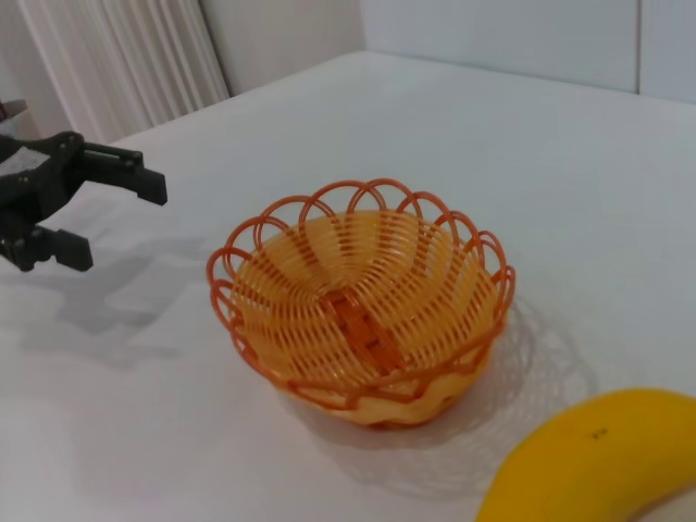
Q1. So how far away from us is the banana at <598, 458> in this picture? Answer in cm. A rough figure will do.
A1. Close to 21 cm.

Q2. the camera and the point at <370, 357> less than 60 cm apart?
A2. yes

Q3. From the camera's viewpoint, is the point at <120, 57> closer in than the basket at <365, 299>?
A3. no

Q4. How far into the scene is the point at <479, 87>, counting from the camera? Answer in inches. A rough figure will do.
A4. I'd say 24 in.

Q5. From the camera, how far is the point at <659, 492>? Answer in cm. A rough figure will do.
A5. About 22 cm from the camera.

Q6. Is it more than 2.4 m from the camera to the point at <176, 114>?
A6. no

